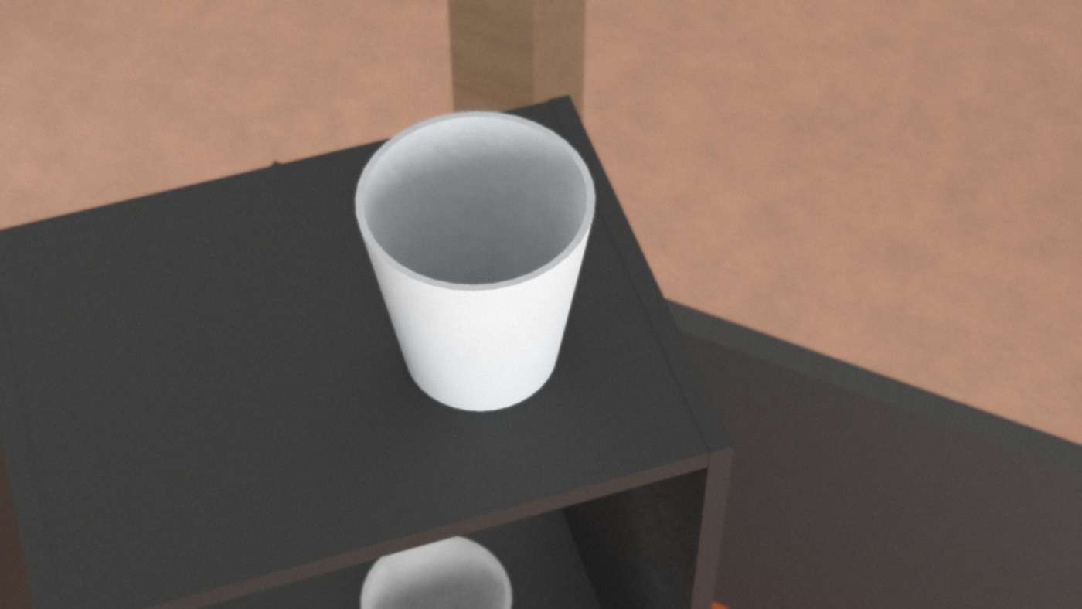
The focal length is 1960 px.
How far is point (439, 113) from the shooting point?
278.4 centimetres

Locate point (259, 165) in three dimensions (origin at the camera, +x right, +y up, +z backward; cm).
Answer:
(-39.2, 19.4, -272.3)

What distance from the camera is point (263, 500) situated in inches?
30.33

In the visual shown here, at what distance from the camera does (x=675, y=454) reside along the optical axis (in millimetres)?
784

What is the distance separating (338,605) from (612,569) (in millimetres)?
165

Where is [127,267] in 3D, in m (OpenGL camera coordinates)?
(-0.178, 0.016, -0.844)

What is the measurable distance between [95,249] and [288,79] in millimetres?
2006

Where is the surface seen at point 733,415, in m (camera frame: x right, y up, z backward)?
(0.125, -0.072, -1.273)

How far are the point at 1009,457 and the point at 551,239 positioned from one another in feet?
1.62

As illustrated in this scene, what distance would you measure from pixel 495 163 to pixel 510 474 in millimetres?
124

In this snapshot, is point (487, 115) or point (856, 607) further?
point (856, 607)

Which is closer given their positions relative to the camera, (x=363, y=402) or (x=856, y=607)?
(x=363, y=402)

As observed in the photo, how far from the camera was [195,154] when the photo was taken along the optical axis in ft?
8.97

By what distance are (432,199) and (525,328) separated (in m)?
0.08

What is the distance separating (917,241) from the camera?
263.6 cm

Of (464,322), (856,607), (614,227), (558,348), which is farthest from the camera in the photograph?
(856,607)

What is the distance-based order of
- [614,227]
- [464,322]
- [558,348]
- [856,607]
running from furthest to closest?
[856,607] → [614,227] → [558,348] → [464,322]

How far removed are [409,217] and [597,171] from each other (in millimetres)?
122

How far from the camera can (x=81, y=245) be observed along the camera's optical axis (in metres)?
0.85

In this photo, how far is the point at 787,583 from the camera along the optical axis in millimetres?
1396

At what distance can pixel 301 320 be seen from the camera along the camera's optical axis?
0.83m

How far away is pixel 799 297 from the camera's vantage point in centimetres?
257.7
